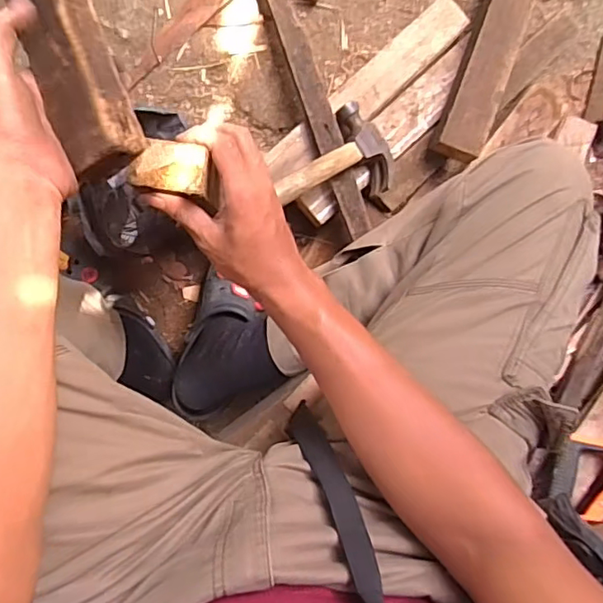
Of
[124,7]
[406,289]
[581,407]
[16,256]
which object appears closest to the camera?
[16,256]

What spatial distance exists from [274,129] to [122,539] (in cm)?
58.7

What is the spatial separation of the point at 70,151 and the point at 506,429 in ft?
1.325

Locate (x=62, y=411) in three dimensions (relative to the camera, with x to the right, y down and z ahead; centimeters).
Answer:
(-17.3, 7.9, 39.6)

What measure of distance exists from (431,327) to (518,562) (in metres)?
0.197

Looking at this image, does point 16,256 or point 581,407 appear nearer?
point 16,256

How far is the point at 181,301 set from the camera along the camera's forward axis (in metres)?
0.794

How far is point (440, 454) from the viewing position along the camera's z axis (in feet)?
1.296

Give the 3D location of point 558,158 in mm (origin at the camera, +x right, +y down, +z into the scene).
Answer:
(230, -129, 516)

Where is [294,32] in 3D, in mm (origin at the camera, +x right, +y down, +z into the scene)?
(-12, -358, 741)

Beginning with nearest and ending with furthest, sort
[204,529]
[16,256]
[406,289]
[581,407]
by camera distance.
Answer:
[16,256] < [204,529] < [406,289] < [581,407]

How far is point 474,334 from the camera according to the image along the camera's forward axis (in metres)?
0.479

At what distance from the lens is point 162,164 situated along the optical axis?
16.68 inches

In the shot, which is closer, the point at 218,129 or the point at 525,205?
the point at 218,129

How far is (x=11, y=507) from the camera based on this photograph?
0.306 m

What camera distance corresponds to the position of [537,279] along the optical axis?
494 mm

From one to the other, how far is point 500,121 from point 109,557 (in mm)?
743

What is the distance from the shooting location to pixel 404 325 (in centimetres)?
50.7

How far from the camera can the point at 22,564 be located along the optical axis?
1.013 ft

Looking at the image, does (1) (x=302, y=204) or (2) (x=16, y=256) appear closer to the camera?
(2) (x=16, y=256)

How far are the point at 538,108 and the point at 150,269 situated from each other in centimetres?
60.0

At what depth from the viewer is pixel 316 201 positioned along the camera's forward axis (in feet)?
2.532

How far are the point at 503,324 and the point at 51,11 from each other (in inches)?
16.46
